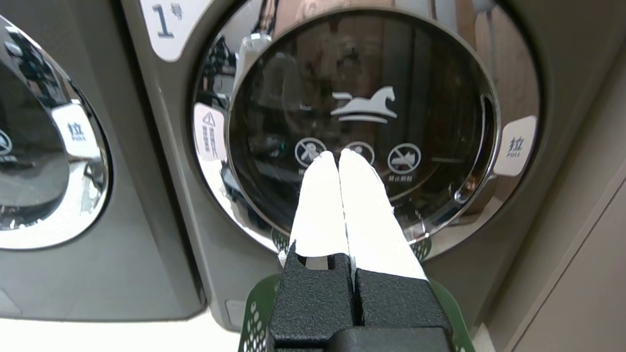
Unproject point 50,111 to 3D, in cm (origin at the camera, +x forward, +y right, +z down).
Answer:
(56.2, -42.7, -10.5)

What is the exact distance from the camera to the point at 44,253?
75.4 centimetres

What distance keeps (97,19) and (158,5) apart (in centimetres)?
12.6

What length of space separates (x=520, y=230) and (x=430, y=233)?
18.2cm

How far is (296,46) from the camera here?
18.36 inches

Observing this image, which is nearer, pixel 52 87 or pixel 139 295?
pixel 52 87

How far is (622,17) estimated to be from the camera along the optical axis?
1.429 ft

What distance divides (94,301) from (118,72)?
0.623m

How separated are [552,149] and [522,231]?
0.186 meters

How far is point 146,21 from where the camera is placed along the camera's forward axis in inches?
18.07

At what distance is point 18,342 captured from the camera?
0.894m

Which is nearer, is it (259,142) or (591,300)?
(259,142)

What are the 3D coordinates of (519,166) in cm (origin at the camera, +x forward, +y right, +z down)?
(55.1, 32.5, -1.5)

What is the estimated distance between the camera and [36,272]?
2.616 ft

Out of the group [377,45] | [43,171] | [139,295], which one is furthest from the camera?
[139,295]

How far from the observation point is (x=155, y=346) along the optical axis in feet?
2.909

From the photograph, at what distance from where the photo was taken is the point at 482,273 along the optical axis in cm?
72.2

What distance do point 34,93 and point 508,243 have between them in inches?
34.12

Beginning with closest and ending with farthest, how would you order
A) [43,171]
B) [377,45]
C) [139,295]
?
[377,45] → [43,171] → [139,295]

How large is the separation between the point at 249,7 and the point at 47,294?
0.871m

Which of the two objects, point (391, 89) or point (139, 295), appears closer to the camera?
point (391, 89)

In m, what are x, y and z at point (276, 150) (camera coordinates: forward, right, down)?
(0.565, -0.059, -0.041)

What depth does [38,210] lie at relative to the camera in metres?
0.693
